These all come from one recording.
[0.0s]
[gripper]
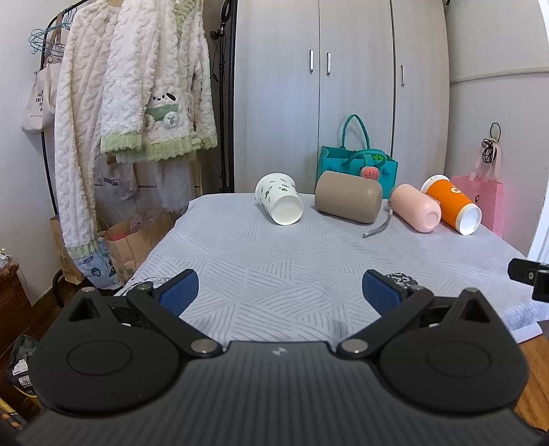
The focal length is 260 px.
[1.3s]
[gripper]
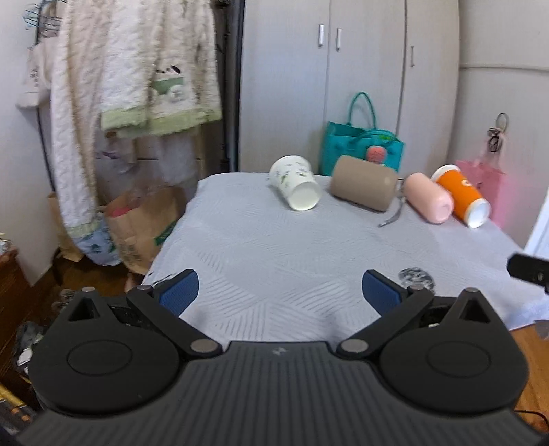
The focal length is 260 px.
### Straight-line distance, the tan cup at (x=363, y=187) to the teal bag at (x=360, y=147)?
Somewhere around 19.5 inches.

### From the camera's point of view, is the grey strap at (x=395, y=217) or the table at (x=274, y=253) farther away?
The grey strap is the more distant one.

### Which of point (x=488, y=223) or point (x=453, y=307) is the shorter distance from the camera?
Point (x=453, y=307) is in front.

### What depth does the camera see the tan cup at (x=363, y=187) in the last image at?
The depth is 15.7 inches.

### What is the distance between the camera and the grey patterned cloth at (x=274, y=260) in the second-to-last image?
Looks like 11.9 inches.

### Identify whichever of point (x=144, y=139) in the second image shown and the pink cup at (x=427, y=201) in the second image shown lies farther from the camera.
Point (x=144, y=139) in the second image shown is more distant.

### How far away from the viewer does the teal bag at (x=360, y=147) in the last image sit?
Roughly 32.9 inches.

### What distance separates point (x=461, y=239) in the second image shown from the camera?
Looks like 13.6 inches.

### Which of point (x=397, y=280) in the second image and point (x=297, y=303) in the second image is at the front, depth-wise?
Point (x=297, y=303) in the second image is in front.

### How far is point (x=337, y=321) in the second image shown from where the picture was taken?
Roughly 8.1 inches.

